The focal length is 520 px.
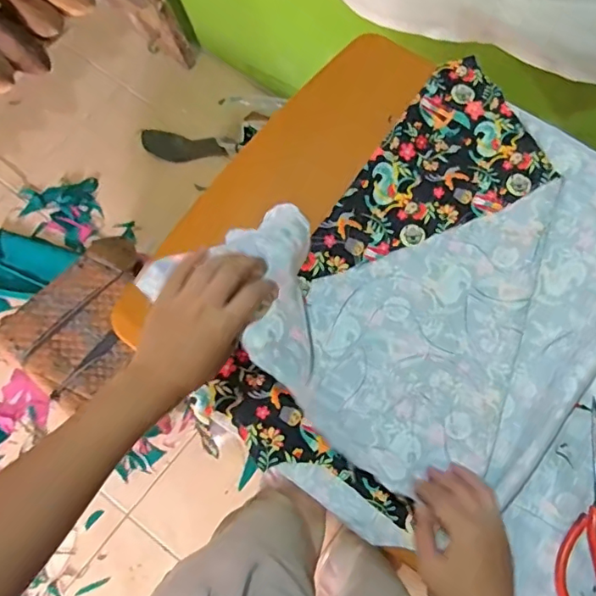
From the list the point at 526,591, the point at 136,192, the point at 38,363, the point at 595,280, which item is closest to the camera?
the point at 526,591

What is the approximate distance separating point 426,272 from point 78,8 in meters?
1.116

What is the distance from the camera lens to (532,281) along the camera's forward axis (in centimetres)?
51.1

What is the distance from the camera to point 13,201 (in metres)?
1.569

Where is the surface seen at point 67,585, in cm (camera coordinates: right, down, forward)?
(-47.3, 62.1, 120.0)

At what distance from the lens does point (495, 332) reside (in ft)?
1.671

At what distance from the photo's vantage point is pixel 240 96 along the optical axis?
1.459 metres

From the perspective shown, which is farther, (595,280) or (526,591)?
(595,280)

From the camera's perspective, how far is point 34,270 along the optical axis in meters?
1.476

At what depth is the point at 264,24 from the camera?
1.324 m

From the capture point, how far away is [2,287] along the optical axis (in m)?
1.455

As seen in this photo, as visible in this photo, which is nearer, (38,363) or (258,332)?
(258,332)

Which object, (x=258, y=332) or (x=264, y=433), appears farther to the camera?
(x=264, y=433)

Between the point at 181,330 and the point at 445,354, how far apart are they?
0.837 ft

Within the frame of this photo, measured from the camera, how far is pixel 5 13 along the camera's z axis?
1332mm

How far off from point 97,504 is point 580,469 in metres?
1.094

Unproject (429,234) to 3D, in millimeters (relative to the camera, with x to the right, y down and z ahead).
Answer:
(149, -68, 563)

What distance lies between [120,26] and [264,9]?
465mm

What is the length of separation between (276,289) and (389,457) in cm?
19.4

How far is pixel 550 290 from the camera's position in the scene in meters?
0.516

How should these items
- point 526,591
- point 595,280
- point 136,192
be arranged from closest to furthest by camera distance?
point 526,591
point 595,280
point 136,192

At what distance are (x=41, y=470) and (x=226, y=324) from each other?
160mm

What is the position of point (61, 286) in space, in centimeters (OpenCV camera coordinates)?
(-43.2, -1.5, 112.1)
